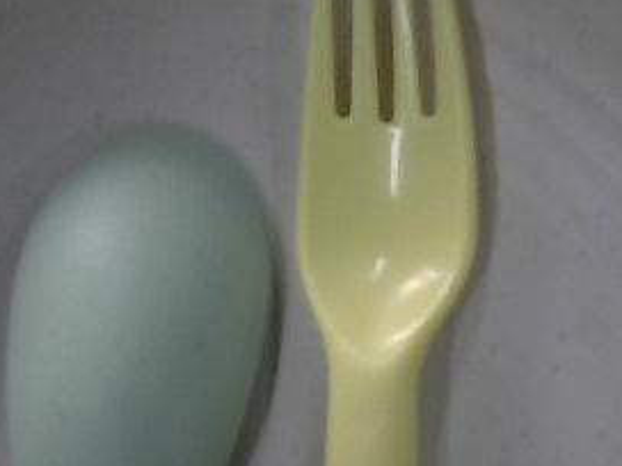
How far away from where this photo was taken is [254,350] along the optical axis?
0.492 feet

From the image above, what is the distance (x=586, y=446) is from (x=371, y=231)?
0.139 ft

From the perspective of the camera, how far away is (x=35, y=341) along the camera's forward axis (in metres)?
0.15

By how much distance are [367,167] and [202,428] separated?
0.141 ft

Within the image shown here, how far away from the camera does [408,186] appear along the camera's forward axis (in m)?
0.15

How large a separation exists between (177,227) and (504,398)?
52 mm

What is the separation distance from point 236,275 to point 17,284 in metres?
0.03

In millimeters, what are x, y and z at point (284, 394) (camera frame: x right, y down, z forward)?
(-4, 23, 153)

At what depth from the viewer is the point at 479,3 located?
0.469 ft

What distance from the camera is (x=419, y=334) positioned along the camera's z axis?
14.7cm

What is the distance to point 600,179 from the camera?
146 mm

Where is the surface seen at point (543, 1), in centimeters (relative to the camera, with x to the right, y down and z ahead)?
(3.0, -3.0, 14.0)

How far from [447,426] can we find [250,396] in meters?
0.03

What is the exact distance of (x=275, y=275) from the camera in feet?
0.50

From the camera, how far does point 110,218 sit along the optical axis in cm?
14.6

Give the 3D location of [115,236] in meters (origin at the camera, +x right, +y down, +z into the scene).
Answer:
(-0.027, 0.000, 0.145)

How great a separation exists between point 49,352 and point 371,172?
5.1 cm

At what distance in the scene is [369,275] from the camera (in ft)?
0.48
